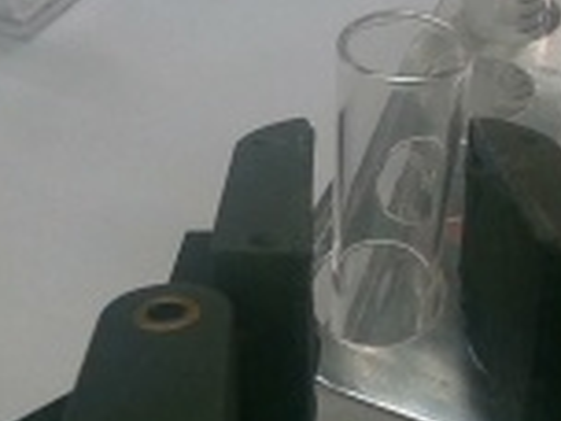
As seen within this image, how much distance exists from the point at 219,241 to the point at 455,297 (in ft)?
0.122

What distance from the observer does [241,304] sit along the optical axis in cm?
7.6

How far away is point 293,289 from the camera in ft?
0.248

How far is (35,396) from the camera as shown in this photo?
19.2cm

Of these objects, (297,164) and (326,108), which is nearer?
(297,164)

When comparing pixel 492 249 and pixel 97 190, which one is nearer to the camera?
pixel 492 249

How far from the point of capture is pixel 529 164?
0.087 m

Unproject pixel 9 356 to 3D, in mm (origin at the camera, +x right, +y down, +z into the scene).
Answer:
(-66, 36, 201)

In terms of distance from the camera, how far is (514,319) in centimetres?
8.0

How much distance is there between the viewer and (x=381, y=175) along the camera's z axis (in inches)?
3.41

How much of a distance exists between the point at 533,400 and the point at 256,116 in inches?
7.21

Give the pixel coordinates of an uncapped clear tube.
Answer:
[396, 171]

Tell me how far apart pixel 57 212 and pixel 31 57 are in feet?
0.257

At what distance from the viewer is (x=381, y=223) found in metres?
0.089

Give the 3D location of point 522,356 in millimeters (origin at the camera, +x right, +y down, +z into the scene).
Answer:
(24, 14, 78)

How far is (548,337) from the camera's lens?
75 mm

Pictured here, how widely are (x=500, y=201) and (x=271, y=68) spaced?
19.0 centimetres

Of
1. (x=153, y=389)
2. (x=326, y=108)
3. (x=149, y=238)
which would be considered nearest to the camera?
(x=153, y=389)
